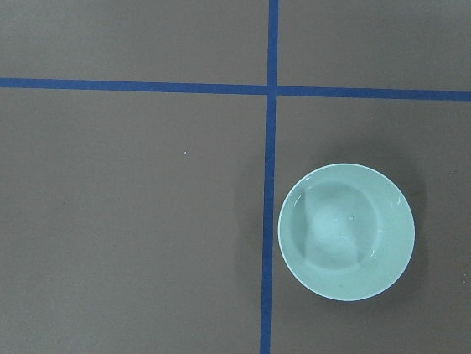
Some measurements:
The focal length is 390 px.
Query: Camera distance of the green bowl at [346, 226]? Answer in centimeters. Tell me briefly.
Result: From the viewpoint of this photo, the green bowl at [346, 226] is 38.7 cm away.
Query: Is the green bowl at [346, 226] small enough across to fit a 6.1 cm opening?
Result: No
